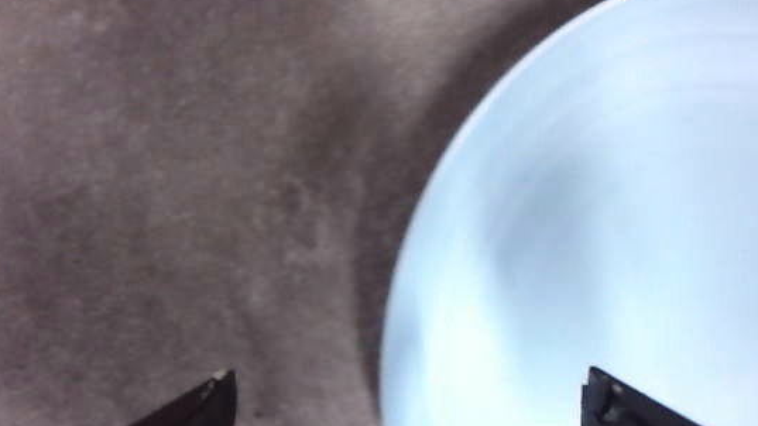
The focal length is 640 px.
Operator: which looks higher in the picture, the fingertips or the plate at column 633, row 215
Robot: the plate at column 633, row 215
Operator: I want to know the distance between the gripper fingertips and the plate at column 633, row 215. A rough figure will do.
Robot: 9 cm
